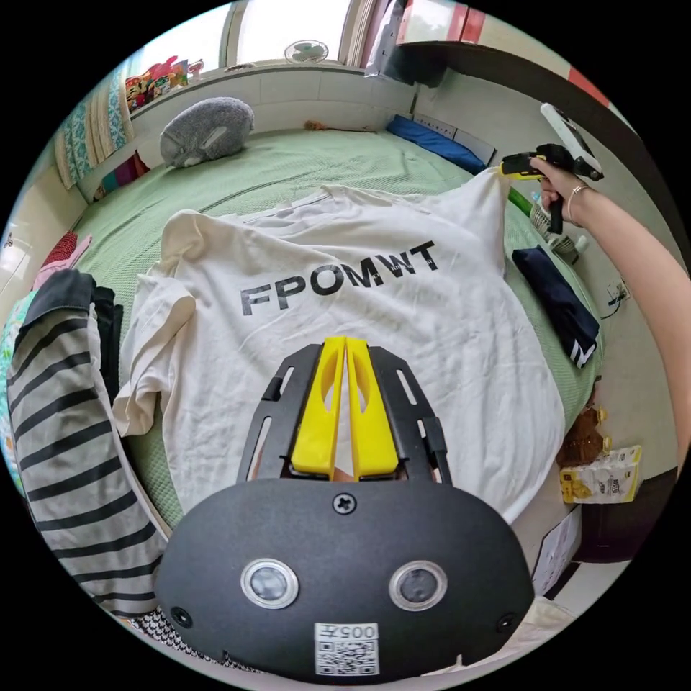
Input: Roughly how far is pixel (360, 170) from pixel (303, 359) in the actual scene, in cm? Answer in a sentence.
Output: Measured point to point, pixel (360, 170) and pixel (303, 359) are 68.4 cm apart.
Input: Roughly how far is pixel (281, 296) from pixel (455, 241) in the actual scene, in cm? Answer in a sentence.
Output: Measured point to point, pixel (281, 296) and pixel (455, 241) are 36.1 cm apart.
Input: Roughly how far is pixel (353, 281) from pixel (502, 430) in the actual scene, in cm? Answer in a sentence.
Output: Measured point to point, pixel (353, 281) and pixel (502, 430) are 30.7 cm apart.
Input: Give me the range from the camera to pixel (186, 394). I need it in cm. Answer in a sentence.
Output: The distance between the lens and pixel (186, 394) is 19.8 cm.
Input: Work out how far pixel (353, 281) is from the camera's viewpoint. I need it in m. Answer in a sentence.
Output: In this image, the depth of pixel (353, 281) is roughly 0.282 m.
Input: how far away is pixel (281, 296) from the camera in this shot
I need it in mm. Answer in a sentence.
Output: From where the picture was taken, pixel (281, 296) is about 263 mm away.
